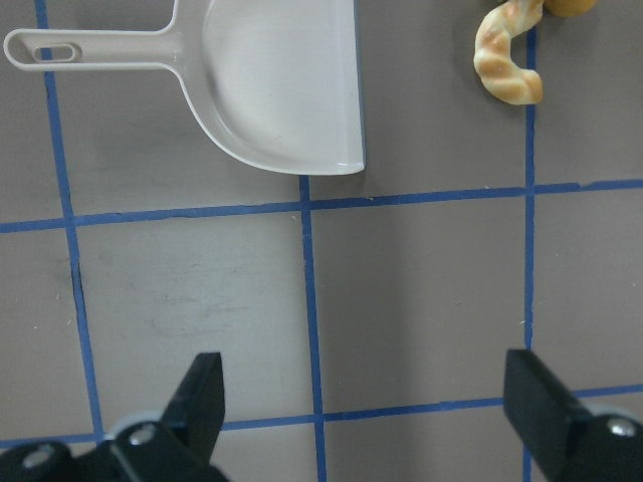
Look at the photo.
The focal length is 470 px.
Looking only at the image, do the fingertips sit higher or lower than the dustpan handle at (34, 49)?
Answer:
lower
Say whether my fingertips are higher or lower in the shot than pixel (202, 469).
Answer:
higher
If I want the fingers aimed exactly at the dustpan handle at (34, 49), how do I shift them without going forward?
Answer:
25.5 cm left / 14.3 cm up
